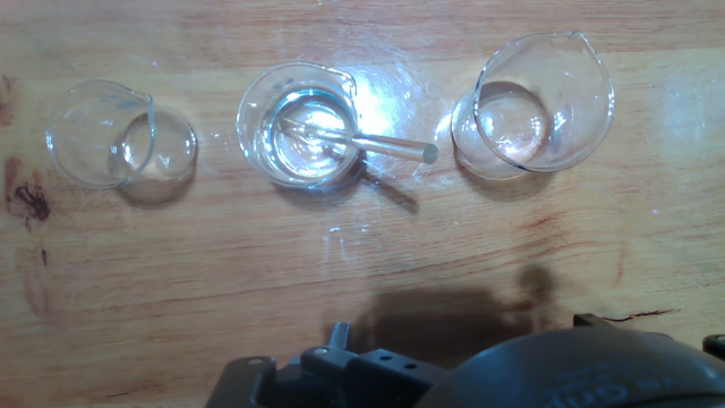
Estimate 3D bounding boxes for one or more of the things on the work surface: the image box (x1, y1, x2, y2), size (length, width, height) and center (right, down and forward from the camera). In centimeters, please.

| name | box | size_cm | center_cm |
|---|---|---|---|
| clear glass beaker | [237, 62, 359, 188] | [9.9, 9.3, 2.2] | [-5.2, -6.4, 41.4] |

